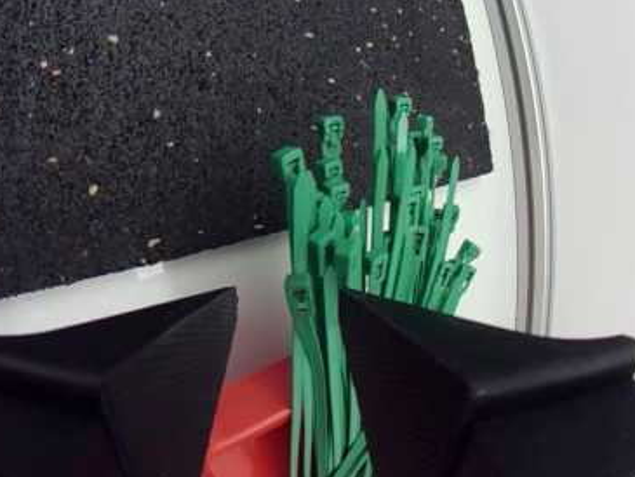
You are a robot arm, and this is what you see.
straight-line distance the point at <395, 413> to the point at <159, 58> (centimetres) = 17.7
Distance (the point at <409, 150>, the point at <129, 145>) (centimetres) = 12.2
viewer distance to the point at <409, 150> (centimetres) = 14.2
